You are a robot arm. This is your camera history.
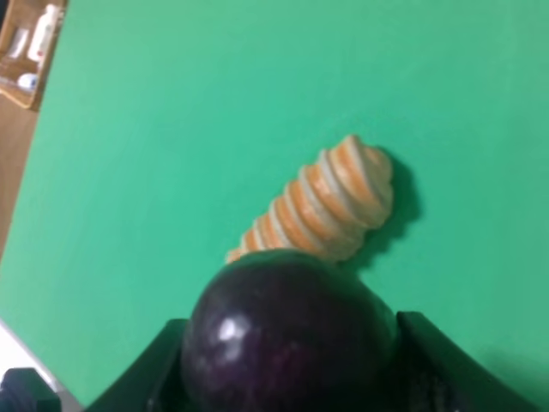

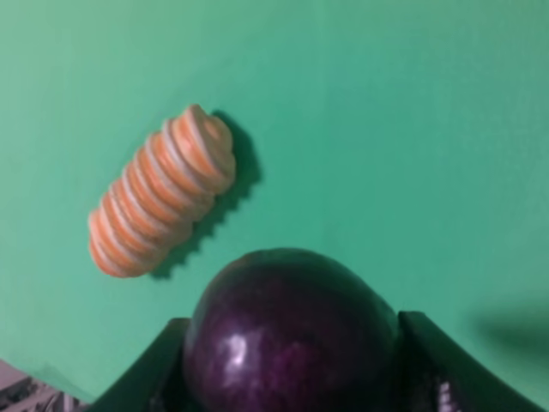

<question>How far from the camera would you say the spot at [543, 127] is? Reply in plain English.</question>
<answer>It's about 25.7 cm away.</answer>
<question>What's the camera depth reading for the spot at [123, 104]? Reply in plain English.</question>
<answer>The spot at [123, 104] sits about 38.8 cm away.</answer>
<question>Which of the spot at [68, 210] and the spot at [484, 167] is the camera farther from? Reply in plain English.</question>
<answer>Farther: the spot at [68, 210]</answer>
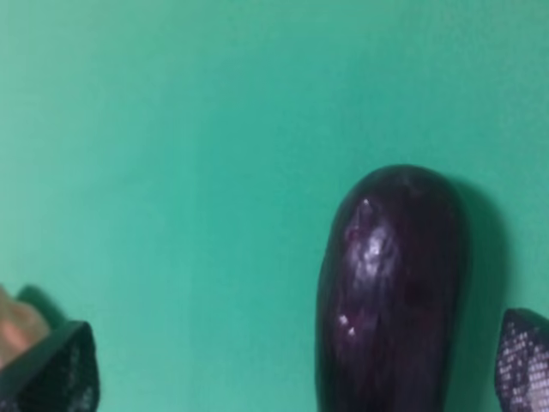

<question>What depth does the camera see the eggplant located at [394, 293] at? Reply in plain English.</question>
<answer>14.2 cm, roughly.</answer>
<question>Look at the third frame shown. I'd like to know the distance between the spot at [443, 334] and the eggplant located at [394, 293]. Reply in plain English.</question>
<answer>About 2.0 cm, straight-line.</answer>
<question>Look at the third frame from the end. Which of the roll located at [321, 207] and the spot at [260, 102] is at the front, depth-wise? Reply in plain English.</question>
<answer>Going with the roll located at [321, 207].</answer>
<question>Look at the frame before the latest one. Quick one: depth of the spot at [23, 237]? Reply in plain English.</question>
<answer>The camera is 47.3 cm from the spot at [23, 237].</answer>
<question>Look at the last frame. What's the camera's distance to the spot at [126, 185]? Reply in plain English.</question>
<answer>I'd say 21.6 cm.</answer>
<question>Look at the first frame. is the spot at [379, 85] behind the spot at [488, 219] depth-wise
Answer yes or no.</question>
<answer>Yes.</answer>
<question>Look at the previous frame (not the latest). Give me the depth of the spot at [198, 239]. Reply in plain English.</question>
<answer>I'd estimate 37.0 cm.</answer>
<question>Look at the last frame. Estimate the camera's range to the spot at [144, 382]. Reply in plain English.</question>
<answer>Looks like 22.4 cm.</answer>
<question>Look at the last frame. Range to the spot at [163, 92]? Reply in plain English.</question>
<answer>Maybe 21.0 cm.</answer>
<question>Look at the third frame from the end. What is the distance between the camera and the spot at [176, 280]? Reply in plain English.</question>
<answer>45.0 cm from the camera.</answer>
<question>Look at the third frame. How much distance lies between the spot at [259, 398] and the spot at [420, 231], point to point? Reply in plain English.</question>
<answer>roughly 10.9 cm</answer>
